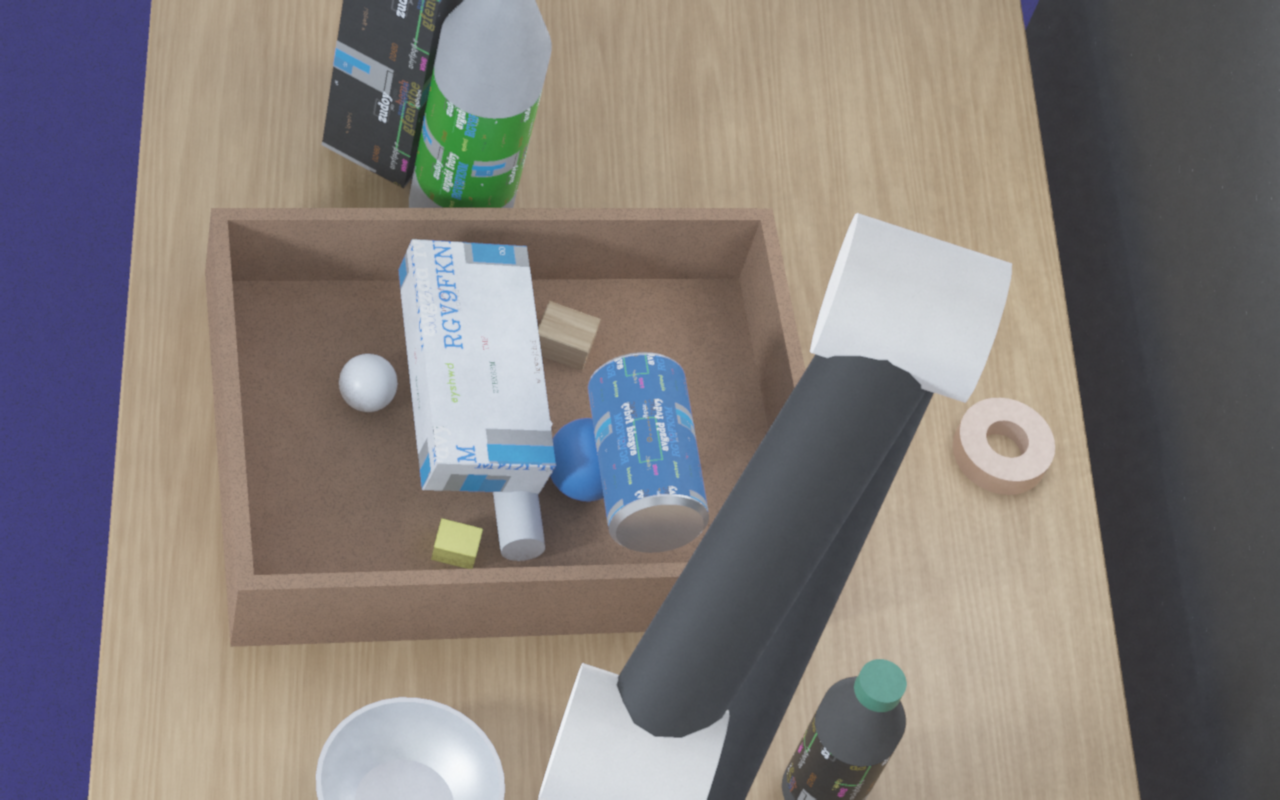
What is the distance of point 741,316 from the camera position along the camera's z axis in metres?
2.013

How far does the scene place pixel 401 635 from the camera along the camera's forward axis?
181.1 cm

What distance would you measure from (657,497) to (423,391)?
187 millimetres

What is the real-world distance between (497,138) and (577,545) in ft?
0.938

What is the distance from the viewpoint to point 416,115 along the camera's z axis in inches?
76.90

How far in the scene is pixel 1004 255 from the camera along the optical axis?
2096mm

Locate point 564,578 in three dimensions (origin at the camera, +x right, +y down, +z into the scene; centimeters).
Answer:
(-4.9, 11.5, 177.9)

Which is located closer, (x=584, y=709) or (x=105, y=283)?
(x=584, y=709)

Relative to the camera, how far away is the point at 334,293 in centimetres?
195.7

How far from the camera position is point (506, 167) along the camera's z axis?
1937 millimetres

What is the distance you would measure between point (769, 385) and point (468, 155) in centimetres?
26.8

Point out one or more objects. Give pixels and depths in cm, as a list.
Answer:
- bottle (849, 736): 170.7 cm

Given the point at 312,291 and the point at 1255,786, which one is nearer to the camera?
the point at 1255,786

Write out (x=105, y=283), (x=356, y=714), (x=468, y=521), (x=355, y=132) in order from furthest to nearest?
(x=105, y=283)
(x=355, y=132)
(x=468, y=521)
(x=356, y=714)

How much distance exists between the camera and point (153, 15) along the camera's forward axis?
206.9cm

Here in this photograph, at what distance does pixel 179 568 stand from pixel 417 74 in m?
0.383

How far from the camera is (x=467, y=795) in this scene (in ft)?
5.757

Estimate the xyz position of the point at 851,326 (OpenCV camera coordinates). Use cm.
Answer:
(9.4, -3.3, 122.5)
